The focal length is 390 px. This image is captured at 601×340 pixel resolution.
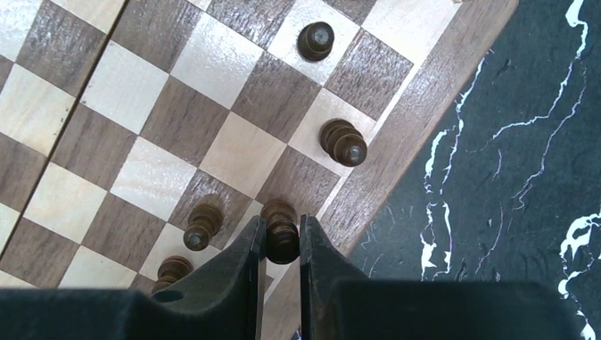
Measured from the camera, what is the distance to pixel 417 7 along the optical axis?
16.9cm

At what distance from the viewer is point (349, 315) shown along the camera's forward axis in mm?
37

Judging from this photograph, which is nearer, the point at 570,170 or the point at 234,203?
the point at 234,203

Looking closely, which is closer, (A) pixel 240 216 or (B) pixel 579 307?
(A) pixel 240 216

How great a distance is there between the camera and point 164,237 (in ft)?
0.605

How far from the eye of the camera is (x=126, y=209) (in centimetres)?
18.0

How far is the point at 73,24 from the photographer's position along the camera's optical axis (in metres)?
0.163

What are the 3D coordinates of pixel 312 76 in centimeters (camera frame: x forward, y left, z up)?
(17.3, -0.5, 4.1)

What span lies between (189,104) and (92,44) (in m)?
0.047

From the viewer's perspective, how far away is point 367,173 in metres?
0.184

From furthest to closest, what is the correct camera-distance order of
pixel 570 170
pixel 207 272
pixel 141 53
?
pixel 570 170 > pixel 141 53 > pixel 207 272

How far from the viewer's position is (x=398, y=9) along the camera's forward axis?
6.66 inches

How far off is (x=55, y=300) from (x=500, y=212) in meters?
0.231

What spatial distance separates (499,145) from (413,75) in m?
0.074

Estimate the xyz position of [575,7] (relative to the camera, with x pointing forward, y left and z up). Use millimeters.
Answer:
(198, -142, 83)

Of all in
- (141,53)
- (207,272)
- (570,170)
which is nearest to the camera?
(207,272)

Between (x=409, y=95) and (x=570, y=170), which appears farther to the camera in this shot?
(x=570, y=170)

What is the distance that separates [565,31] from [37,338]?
9.75 inches

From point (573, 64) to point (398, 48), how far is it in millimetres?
106

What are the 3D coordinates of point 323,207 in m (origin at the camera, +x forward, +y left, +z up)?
(0.187, -0.011, -0.018)

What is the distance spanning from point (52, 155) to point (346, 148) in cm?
13.2

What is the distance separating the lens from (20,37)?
163 mm

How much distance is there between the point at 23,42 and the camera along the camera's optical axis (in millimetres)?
163
